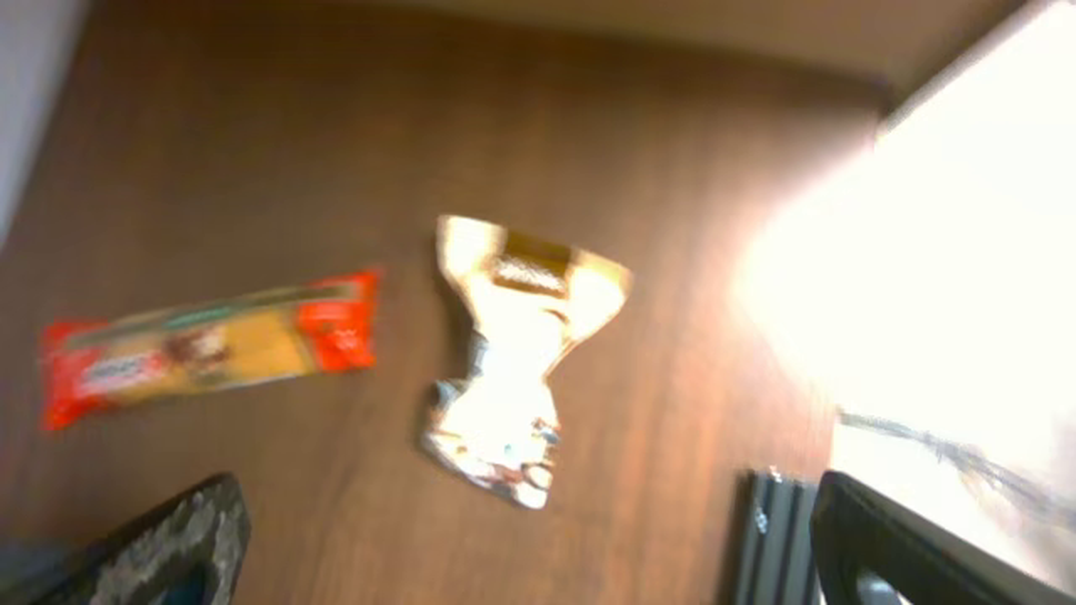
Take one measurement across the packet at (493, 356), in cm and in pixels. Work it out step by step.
Actual span ≈ 19.9 cm
Endpoints: (450, 468), (539, 241)
Span in the image = √((539 - 450)² + (468 - 241)²) = 244 px
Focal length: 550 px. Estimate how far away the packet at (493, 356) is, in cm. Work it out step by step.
Depth = focal length × actual span / span in the image = 550 × 19.9 / 244 = 44.9 cm
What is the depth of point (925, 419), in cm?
43.0
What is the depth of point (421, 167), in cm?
50.5
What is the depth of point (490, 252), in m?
0.452
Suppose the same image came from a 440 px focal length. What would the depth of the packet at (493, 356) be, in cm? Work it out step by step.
Depth = focal length × actual span / span in the image = 440 × 19.9 / 244 = 35.9 cm
